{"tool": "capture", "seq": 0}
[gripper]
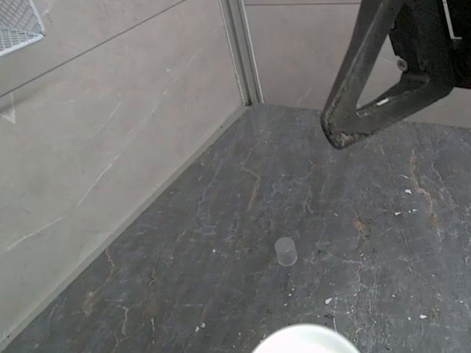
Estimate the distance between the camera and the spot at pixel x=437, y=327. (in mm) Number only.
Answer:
370
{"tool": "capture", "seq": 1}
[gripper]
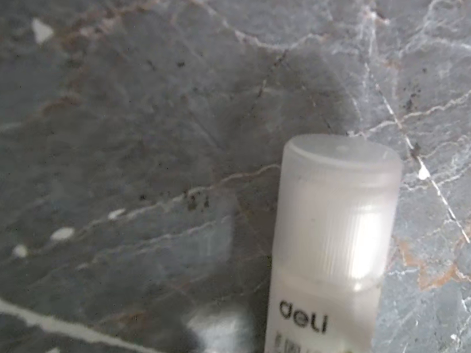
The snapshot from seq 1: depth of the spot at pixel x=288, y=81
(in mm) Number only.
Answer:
84
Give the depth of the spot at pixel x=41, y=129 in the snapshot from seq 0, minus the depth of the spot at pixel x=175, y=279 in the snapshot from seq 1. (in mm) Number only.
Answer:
456
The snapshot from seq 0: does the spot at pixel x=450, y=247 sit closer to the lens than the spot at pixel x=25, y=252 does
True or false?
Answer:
true
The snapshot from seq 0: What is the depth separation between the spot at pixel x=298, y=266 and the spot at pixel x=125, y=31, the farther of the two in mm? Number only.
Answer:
142
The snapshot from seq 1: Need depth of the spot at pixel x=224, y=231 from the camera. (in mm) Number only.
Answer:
91
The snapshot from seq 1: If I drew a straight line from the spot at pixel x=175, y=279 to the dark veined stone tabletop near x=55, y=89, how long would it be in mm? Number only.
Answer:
43
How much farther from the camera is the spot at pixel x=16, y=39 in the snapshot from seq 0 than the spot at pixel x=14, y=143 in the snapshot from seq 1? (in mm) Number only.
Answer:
329
